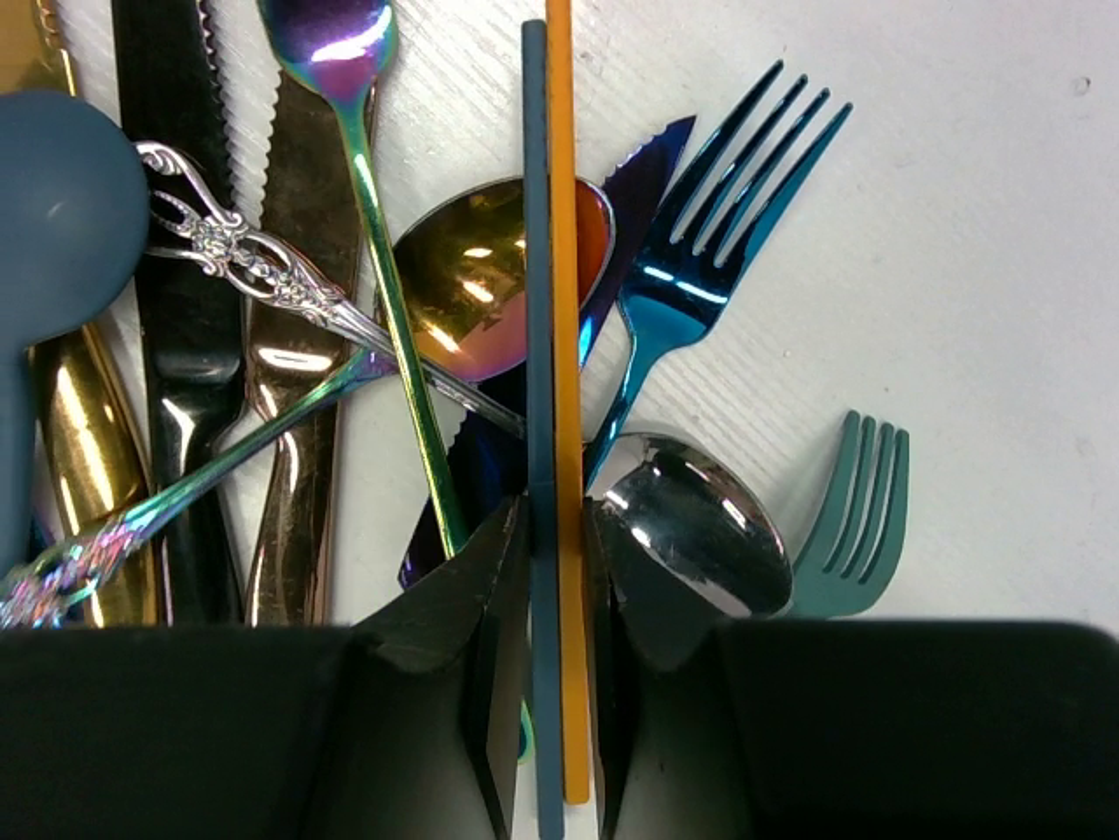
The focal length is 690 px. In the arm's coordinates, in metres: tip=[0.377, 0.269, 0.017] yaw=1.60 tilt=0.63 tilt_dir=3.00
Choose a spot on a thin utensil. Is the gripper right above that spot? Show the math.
Thin utensil: pixel (336, 44)
Where the gripper would land: (553, 513)
Error right in the image ≈ -0.039 m
Error up in the image ≈ 0.093 m
Image right, in the arm's axes = (cos(yaw), sin(yaw)) = (cos(1.60), sin(1.60)) = (-0.029, 1.000)
Image up, in the arm's axes = (-sin(yaw), cos(yaw)) = (-1.000, -0.029)
Move = error right × image right + error up × image up = -0.039 × (-0.029, 1.000) + 0.093 × (-1.000, -0.029) = (-0.092, -0.042) m
Goal = tip + move = (0.377, 0.269) + (-0.092, -0.042) = (0.285, 0.227) m
Distance to move = √((-0.092)² + (-0.042)²) = 0.101 m
Lined up (within 0.02 m)? 0.101 ≥ 0.02, so no
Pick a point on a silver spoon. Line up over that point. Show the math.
Silver spoon: pixel (693, 515)
Where the gripper would land: (553, 513)
Error right in the image ≈ 0.029 m
Error up in the image ≈ 0.000 m
Image right, in the arm's axes = (cos(yaw), sin(yaw)) = (cos(1.60), sin(1.60)) = (-0.029, 1.000)
Image up, in the arm's axes = (-sin(yaw), cos(yaw)) = (-1.000, -0.029)
Move = error right × image right + error up × image up = 0.029 × (-0.029, 1.000) + 0.000 × (-1.000, -0.029) = (-0.001, 0.029) m
Goal = tip + move = (0.377, 0.269) + (-0.001, 0.029) = (0.376, 0.298) m
Distance to move = √((-0.001)² + 0.029²) = 0.029 m
Lined up before the move (within 0.02 m)? 0.029 ≥ 0.02, so no
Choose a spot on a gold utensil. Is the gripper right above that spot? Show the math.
Gold utensil: pixel (98, 480)
Where the gripper would land: (553, 513)
Error right in the image ≈ -0.094 m
Error up in the image ≈ 0.011 m
Image right, in the arm's axes = (cos(yaw), sin(yaw)) = (cos(1.60), sin(1.60)) = (-0.029, 1.000)
Image up, in the arm's axes = (-sin(yaw), cos(yaw)) = (-1.000, -0.029)
Move = error right × image right + error up × image up = -0.094 × (-0.029, 1.000) + 0.011 × (-1.000, -0.029) = (-0.008, -0.094) m
Goal = tip + move = (0.377, 0.269) + (-0.008, -0.094) = (0.369, 0.175) m
Distance to move = √((-0.008)² + (-0.094)²) = 0.094 m
Lined up (within 0.02 m)? 0.094 ≥ 0.02, so no
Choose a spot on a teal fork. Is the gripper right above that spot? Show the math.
Teal fork: pixel (845, 567)
Where the gripper would land: (553, 513)
Error right in the image ≈ 0.070 m
Error up in the image ≈ -0.019 m
Image right, in the arm's axes = (cos(yaw), sin(yaw)) = (cos(1.60), sin(1.60)) = (-0.029, 1.000)
Image up, in the arm's axes = (-sin(yaw), cos(yaw)) = (-1.000, -0.029)
Move = error right × image right + error up × image up = 0.070 × (-0.029, 1.000) + (-0.019) × (-1.000, -0.029) = (0.017, 0.071) m
Goal = tip + move = (0.377, 0.269) + (0.017, 0.071) = (0.394, 0.340) m
Distance to move = √(0.017² + 0.071²) = 0.073 m
Lined up (within 0.02 m)? 0.073 ≥ 0.02, so no
